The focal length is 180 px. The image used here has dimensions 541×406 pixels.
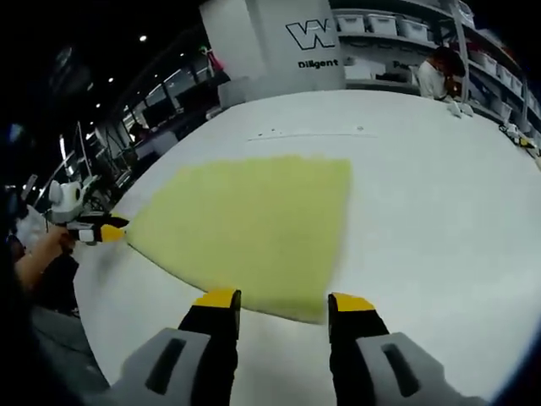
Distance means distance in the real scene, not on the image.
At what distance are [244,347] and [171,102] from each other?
10.609 ft

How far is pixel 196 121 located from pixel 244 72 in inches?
36.01

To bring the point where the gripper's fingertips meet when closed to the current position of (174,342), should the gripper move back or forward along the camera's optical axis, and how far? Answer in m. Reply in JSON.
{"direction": "back", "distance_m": 0.080}

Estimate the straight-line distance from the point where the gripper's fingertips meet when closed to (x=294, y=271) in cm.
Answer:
1.9

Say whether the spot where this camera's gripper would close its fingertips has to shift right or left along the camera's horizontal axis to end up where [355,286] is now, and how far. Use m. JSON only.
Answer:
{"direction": "right", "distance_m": 0.049}

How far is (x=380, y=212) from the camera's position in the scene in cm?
16.8

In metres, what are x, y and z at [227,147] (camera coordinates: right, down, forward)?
(-0.128, -0.156, 0.400)

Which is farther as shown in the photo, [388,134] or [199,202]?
[388,134]

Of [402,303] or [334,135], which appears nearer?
[402,303]

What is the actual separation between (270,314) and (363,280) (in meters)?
0.08

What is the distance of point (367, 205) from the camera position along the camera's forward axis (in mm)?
180

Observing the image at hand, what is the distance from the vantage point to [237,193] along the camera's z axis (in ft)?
0.80

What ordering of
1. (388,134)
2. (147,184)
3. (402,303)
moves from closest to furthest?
1. (402,303)
2. (388,134)
3. (147,184)

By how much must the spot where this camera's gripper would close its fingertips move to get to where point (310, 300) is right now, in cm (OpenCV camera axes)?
(1.2, 1.5, -0.1)

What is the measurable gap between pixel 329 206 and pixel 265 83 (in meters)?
1.04

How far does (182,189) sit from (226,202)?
0.14m

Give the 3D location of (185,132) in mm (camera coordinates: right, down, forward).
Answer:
(-1150, -964, 1785)

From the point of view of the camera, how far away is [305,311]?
0.12m

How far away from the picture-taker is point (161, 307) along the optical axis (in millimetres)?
144

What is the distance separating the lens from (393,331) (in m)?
0.09

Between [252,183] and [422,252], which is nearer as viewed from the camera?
[422,252]

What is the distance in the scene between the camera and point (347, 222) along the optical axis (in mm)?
171

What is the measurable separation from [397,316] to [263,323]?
0.11 m

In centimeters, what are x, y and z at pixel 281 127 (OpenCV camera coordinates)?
(0.3, -21.0, 40.8)

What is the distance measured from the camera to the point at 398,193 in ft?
0.59

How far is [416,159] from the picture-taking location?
0.21 m

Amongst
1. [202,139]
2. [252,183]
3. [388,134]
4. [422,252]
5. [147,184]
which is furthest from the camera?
[202,139]
